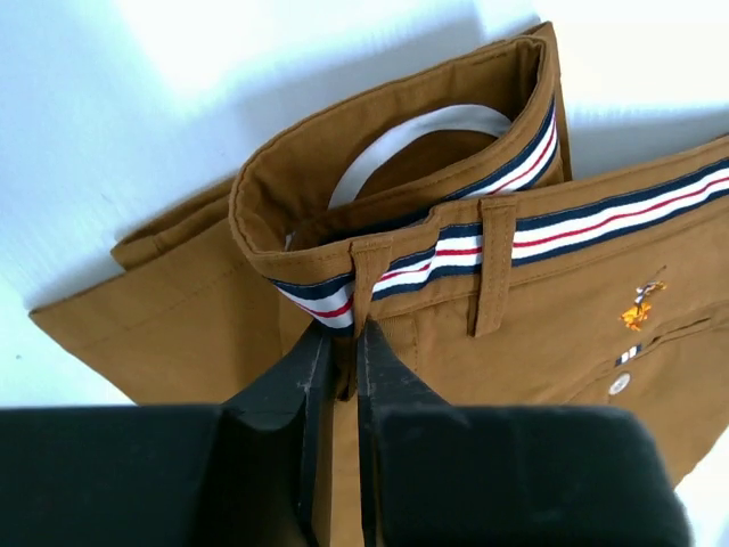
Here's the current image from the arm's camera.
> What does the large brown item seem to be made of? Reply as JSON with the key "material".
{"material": "fabric"}
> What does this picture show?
A dark two-fingered gripper is pinching the waistband of a brown garment that lies on a pale surface.
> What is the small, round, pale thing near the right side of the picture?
It looks like a button on the garment.
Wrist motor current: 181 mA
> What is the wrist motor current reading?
The wrist motor current is 181 mA.
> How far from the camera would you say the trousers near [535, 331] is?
It's roughly 18.9 cm from the lens.
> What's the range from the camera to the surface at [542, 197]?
Around 15.6 cm.
